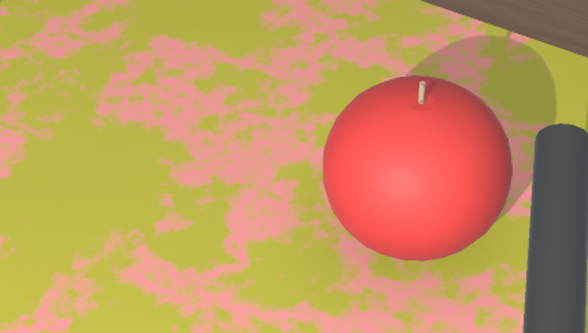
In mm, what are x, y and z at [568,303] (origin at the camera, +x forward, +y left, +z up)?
(428, -98, -49)

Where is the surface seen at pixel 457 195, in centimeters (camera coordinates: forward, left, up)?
(47.6, -6.5, -1.2)

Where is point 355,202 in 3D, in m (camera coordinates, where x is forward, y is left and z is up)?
(0.487, -0.025, -0.015)

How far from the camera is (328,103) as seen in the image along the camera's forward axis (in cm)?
60.3

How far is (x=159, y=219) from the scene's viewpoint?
0.545m

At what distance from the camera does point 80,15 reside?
26.11 inches

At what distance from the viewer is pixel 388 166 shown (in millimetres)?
476

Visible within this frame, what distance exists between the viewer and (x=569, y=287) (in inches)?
17.02

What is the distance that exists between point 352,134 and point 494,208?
0.216ft

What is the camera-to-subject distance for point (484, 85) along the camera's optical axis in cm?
61.1

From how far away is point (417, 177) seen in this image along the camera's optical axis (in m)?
0.473

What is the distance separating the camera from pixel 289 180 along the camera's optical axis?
56.3 cm

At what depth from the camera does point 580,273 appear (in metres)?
0.438
